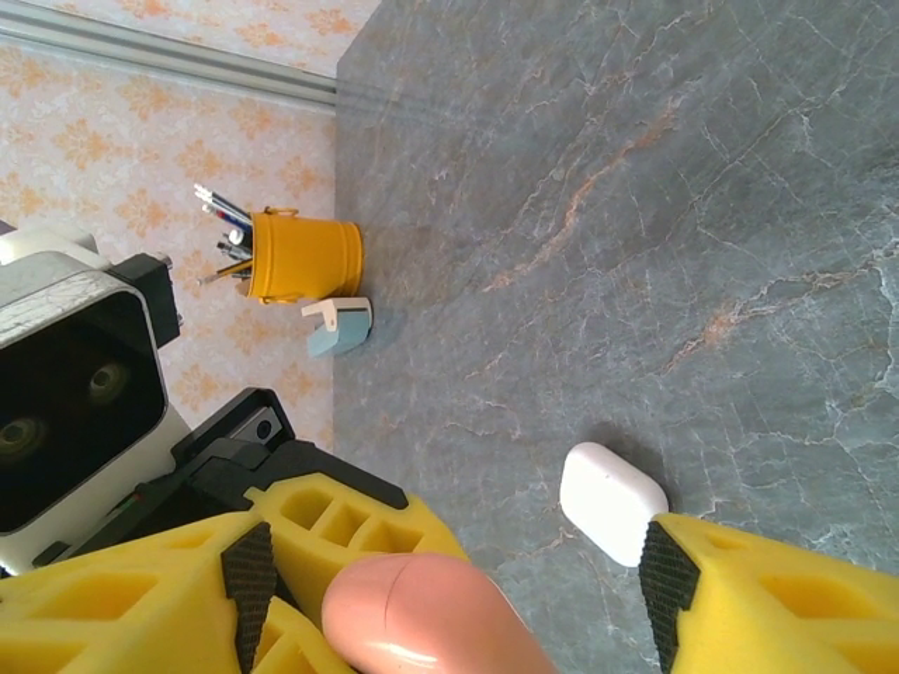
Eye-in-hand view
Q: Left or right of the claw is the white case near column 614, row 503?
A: right
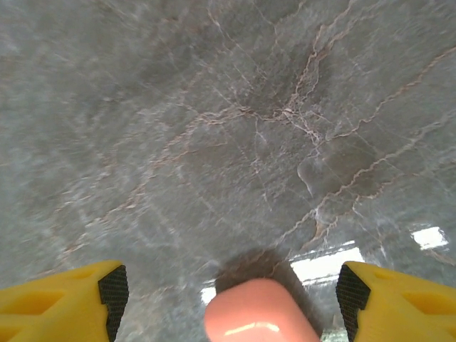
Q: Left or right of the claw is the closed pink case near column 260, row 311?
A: right
